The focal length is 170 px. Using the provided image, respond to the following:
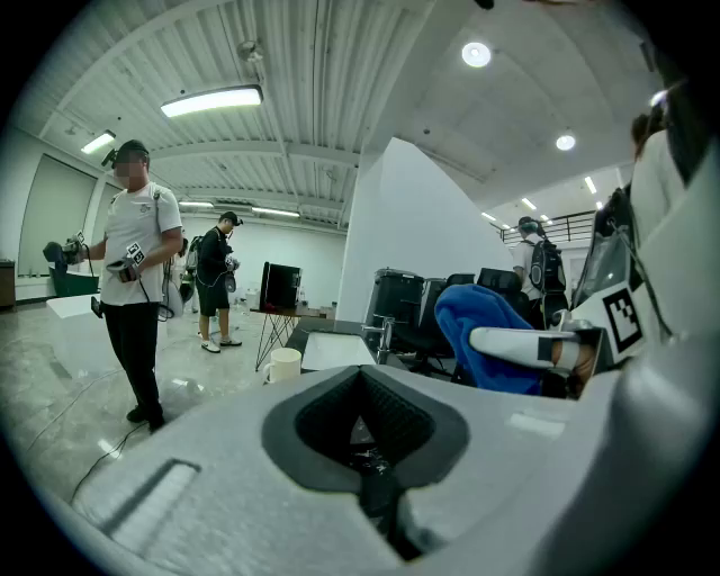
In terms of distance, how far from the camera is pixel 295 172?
269.5 centimetres

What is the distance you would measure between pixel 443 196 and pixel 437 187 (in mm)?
219

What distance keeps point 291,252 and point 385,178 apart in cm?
349.9

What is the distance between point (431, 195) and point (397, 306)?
2.297 m

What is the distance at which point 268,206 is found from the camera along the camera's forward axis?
419.7 centimetres

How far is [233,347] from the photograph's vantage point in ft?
6.700

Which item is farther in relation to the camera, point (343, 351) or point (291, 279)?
point (291, 279)

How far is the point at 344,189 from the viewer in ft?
10.523

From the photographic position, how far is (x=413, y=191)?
2.655 meters

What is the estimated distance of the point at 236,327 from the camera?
2724 mm

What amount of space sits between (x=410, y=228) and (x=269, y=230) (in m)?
4.188

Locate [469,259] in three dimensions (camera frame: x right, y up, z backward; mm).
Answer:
(2147, 526, -2981)

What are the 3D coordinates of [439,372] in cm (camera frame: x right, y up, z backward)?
(73.4, -81.0, -139.5)

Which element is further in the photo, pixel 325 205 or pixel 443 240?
pixel 325 205

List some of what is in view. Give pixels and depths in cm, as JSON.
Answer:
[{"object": "mug", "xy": [282, 365], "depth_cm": 41.8}]

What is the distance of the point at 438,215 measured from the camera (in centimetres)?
278.1

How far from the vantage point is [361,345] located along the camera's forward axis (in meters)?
0.890

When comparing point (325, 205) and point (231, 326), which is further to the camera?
point (325, 205)
